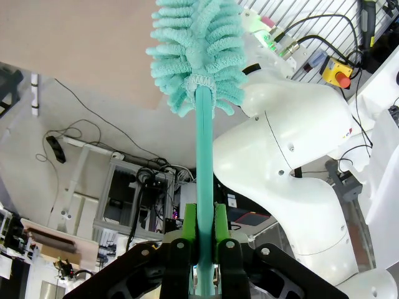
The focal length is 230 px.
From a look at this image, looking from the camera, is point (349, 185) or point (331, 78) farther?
point (349, 185)

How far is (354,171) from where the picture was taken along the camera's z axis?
0.74m

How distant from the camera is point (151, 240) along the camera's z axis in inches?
61.89

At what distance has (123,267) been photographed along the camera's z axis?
0.09m

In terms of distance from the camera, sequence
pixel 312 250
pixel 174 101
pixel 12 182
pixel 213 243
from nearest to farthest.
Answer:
pixel 213 243, pixel 174 101, pixel 312 250, pixel 12 182

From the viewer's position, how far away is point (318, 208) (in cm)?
30.9

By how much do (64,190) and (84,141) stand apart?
1109 mm

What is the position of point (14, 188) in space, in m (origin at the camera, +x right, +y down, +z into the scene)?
(-2.811, 0.511, 2.508)

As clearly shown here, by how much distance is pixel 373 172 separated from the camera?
60.0 centimetres

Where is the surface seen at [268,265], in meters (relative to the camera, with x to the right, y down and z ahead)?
(0.030, 0.051, 0.091)

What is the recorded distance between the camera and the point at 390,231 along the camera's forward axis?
0.54 meters

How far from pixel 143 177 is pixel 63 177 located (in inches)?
46.55

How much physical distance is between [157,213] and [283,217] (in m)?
1.74

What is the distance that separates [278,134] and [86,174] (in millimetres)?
2338

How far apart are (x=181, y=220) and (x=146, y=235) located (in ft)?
1.43

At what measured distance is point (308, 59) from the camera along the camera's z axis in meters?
0.59

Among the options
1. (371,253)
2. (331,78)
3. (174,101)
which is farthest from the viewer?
(371,253)

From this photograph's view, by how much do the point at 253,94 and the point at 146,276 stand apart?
1.218 feet

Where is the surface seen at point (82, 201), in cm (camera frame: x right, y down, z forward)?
(-149.7, 59.9, 251.7)

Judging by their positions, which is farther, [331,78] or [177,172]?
[177,172]

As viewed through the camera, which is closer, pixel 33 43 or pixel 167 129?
pixel 33 43

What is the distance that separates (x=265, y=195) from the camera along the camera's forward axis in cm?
34.0

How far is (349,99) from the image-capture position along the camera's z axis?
0.60m
